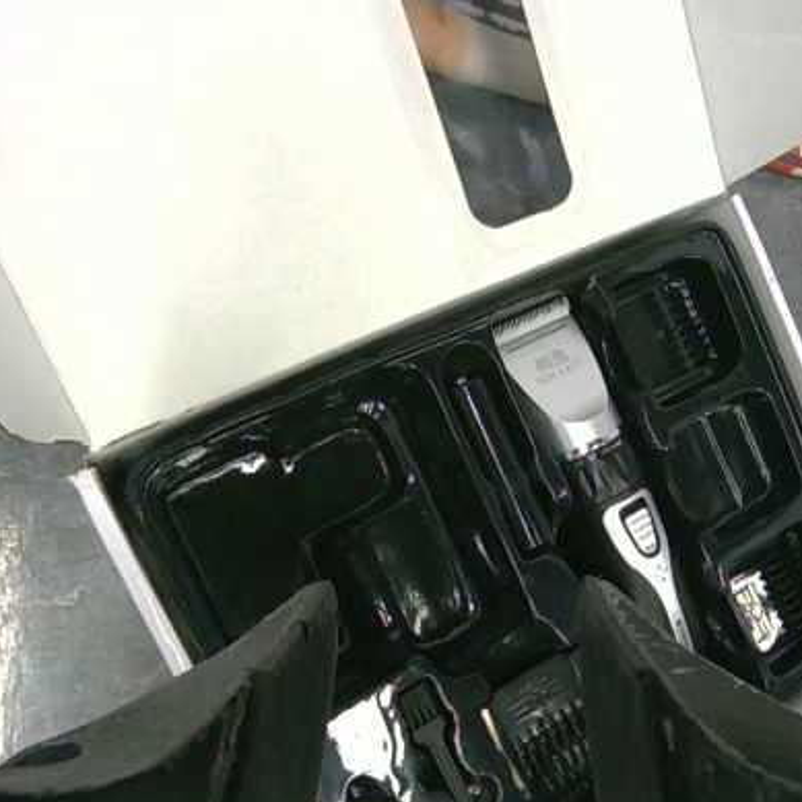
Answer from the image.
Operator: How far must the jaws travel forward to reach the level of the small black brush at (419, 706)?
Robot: Approx. 3.9 cm
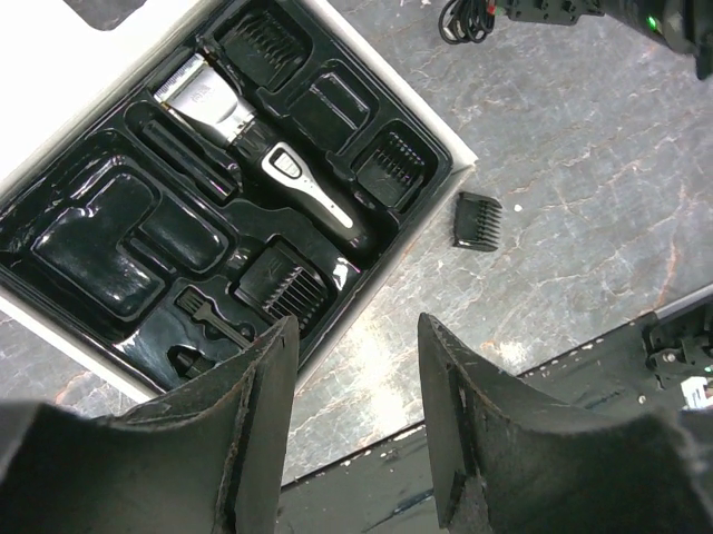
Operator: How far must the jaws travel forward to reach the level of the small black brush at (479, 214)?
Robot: Approx. 20.4 cm
